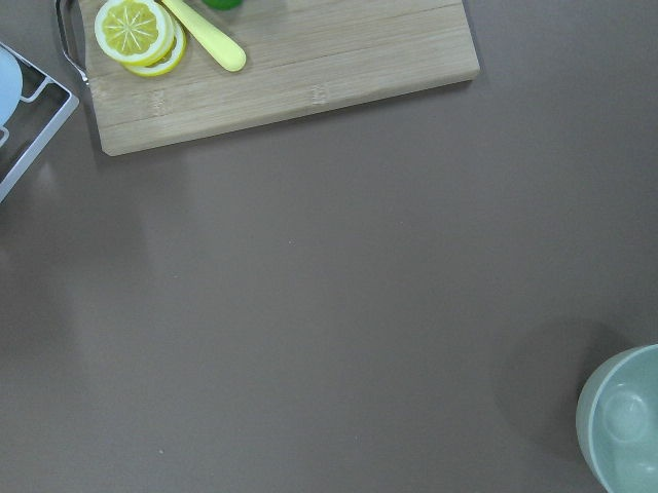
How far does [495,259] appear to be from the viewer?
0.416m

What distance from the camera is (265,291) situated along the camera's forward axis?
0.403 meters

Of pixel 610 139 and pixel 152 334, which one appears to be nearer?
pixel 152 334

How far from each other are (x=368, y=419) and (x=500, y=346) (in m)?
0.128

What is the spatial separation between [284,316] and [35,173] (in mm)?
242

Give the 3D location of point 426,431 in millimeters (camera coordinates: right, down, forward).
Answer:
(81, 153, 399)

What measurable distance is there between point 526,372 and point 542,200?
150 mm

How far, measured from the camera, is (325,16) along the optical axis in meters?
0.412

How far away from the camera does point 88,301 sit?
15.53 inches

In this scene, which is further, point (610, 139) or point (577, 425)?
point (610, 139)

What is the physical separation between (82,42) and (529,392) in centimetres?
48.9

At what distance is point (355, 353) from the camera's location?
40.2cm

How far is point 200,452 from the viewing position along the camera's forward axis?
388 mm

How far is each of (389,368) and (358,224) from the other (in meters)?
0.125

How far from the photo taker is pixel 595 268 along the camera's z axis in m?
0.419

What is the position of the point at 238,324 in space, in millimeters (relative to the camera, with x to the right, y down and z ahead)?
(-76, 62, 399)

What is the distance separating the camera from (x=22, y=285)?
15.46 inches

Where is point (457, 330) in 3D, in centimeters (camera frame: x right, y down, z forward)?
(10.9, 6.9, 40.8)

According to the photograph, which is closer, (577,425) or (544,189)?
(577,425)

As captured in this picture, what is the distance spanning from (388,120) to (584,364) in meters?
0.271

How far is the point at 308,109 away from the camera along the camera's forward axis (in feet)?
1.333
